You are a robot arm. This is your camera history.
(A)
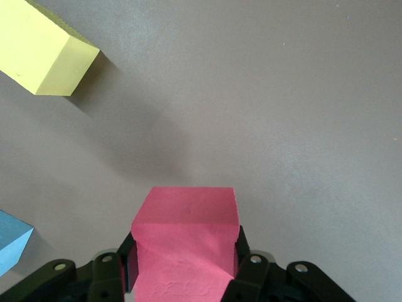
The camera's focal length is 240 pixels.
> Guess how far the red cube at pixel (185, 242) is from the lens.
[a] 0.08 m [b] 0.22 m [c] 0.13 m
c
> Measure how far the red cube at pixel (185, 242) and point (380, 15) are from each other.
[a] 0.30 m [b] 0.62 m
a
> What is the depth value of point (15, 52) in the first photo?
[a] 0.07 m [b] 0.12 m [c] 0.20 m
c
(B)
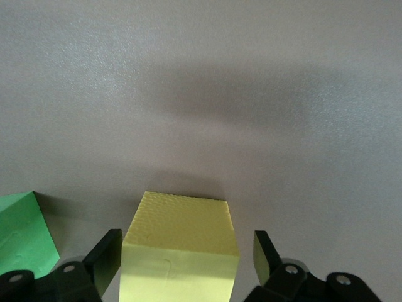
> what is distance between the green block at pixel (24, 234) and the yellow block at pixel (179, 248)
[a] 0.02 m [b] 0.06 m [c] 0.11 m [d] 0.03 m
c
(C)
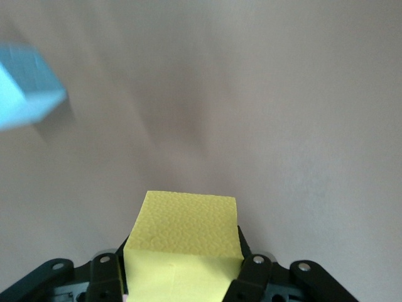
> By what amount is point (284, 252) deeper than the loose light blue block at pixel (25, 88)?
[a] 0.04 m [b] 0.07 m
b
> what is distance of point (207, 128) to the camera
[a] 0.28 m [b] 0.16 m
a
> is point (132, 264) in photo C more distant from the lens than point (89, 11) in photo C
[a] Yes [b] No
b
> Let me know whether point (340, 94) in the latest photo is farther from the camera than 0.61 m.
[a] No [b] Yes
a
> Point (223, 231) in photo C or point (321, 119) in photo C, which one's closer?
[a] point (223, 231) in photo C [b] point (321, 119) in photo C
a
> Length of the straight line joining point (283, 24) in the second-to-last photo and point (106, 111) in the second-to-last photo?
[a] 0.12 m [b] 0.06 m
a
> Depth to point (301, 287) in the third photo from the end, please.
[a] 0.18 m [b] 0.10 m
b
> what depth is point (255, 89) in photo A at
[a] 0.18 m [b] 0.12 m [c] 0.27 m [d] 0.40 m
c
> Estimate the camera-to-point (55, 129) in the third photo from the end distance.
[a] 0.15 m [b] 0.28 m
b
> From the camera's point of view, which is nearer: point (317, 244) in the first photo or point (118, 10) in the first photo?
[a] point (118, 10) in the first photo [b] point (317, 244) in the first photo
a
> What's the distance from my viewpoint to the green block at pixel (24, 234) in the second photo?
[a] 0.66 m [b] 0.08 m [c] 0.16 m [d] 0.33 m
c
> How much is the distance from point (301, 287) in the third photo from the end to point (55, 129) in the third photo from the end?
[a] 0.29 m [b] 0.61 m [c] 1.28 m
a
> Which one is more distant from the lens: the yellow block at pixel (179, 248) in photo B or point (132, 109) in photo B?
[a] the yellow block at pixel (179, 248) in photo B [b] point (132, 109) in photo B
b
